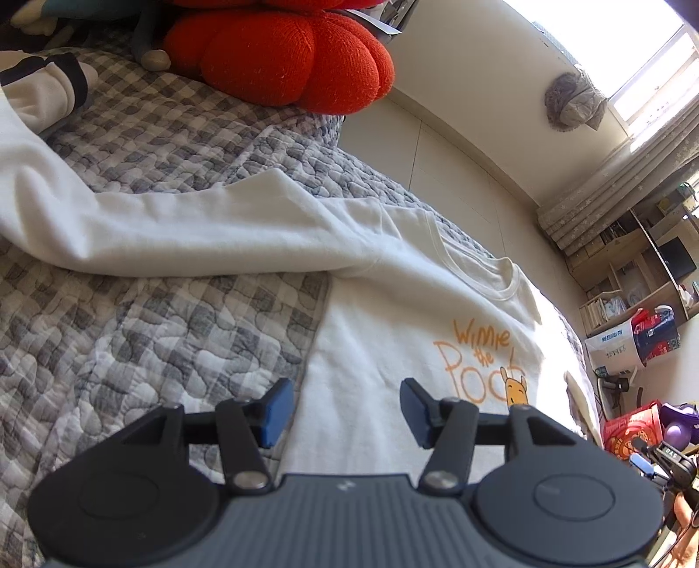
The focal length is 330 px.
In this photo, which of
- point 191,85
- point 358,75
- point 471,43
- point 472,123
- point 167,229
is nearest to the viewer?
point 167,229

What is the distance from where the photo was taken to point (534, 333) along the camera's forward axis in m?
0.370

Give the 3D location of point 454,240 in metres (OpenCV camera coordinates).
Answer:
(0.133, -0.081, 0.375)

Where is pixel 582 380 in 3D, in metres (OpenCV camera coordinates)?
(0.376, 0.115, 0.407)

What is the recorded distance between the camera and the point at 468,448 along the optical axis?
0.071m

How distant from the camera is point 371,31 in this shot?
18.39 inches

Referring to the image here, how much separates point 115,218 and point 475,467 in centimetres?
32.5

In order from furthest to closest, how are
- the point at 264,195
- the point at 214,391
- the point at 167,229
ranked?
the point at 264,195, the point at 167,229, the point at 214,391

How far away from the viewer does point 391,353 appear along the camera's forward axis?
0.796 feet

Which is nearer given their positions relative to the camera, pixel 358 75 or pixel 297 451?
pixel 297 451

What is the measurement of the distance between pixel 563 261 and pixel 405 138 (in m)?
1.503

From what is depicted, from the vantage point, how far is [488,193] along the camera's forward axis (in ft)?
5.835

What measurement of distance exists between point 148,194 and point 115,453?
0.219 metres

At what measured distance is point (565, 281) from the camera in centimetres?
185.5

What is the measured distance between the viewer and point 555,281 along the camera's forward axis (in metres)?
1.727

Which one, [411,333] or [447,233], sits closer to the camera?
[411,333]

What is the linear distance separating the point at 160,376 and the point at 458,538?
16.7cm

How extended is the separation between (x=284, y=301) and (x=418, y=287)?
115 mm

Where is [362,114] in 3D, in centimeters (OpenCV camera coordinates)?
(9.0, -98.5, 145.3)

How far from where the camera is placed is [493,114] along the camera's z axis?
1.706 m

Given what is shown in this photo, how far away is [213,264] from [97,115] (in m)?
0.255

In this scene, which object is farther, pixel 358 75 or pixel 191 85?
pixel 358 75

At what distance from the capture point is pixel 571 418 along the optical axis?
1.126 ft
